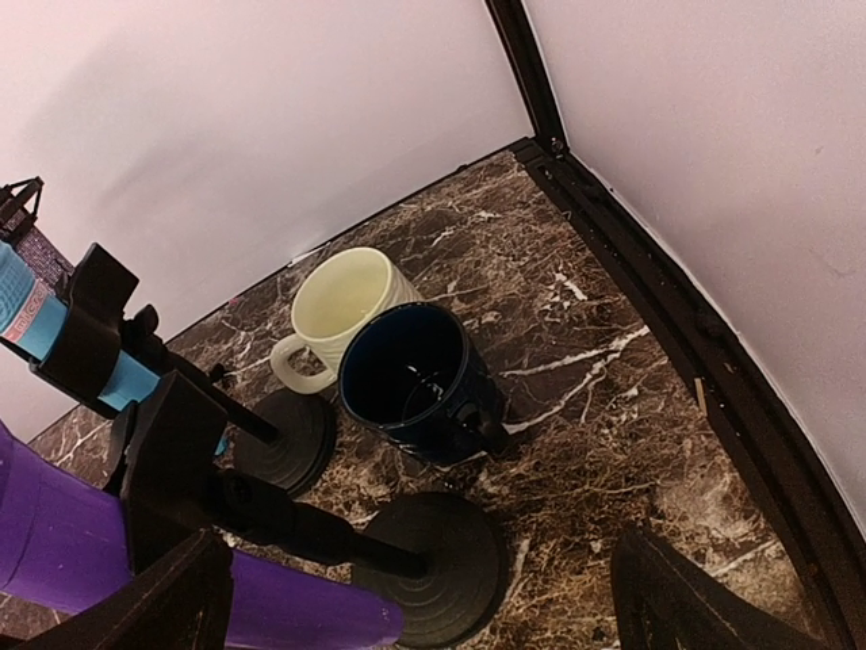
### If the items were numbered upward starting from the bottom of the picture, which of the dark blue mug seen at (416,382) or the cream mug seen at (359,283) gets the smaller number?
the dark blue mug

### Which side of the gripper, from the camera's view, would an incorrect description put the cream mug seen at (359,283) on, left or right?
right

